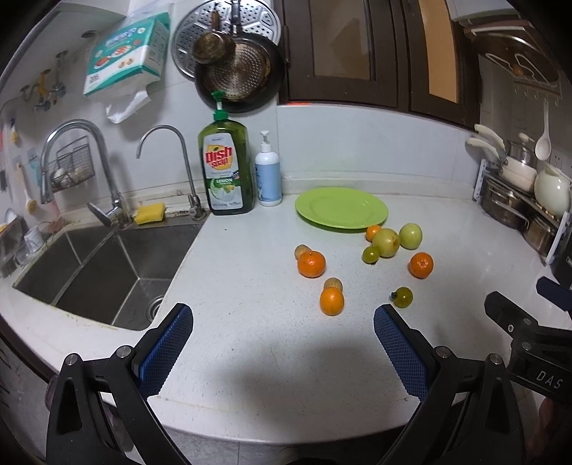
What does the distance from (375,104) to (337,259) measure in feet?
1.66

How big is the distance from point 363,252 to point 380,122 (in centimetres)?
40.1

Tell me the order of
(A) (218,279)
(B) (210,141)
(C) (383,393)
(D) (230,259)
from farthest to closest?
(B) (210,141)
(D) (230,259)
(A) (218,279)
(C) (383,393)

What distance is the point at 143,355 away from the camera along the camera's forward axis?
6.3cm

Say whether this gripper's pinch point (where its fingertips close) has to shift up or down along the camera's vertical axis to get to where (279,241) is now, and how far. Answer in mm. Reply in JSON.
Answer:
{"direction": "up", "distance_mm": 38}

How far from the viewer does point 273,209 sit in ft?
1.75

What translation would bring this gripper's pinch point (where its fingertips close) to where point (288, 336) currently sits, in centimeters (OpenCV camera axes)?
(0.6, 7.8, 11.7)

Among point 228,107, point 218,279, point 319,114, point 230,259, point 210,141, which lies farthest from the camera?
point 319,114

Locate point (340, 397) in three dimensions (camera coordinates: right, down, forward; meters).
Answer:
(0.058, 0.158, 0.178)

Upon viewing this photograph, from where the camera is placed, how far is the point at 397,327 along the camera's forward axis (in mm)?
83

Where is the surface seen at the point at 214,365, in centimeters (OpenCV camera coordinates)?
(-7.9, 14.0, 21.5)

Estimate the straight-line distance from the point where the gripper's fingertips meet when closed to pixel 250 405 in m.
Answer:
0.14

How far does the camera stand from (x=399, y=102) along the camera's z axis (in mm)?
510

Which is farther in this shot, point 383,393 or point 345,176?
point 345,176

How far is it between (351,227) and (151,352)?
399 mm

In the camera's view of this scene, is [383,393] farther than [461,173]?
No

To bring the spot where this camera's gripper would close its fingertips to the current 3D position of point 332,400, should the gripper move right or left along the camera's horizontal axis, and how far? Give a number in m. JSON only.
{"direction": "right", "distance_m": 0.050}

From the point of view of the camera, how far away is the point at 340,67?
0.48 m

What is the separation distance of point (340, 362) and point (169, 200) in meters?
0.64

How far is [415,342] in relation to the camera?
0.07 m

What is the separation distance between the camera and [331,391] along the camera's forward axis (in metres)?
0.18

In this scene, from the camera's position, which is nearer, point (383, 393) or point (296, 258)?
point (383, 393)

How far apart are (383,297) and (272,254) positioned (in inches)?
7.81

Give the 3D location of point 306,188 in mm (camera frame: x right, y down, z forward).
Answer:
(66, -153, 602)

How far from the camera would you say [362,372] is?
200mm

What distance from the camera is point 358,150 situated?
0.55m

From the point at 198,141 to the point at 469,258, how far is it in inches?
25.17
